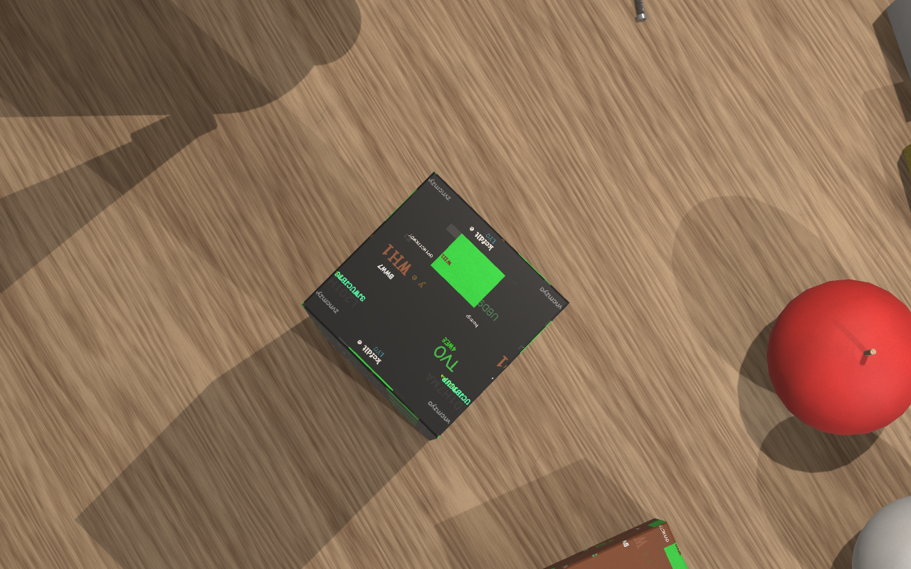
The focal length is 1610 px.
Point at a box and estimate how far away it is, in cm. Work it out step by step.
Position in the image: (433, 306)
Edge pixels: (365, 241), (501, 373)
Size in pixels = √((501 − 365)² + (373 − 241)²) = 190 px
Real size ≈ 6.7 cm
Depth = focal length × real size ÷ size in pixels = 1610 × 6.7 ÷ 190 = 56.8 cm
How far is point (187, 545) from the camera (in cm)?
74.1
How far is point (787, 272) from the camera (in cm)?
76.3
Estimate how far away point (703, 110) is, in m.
0.769
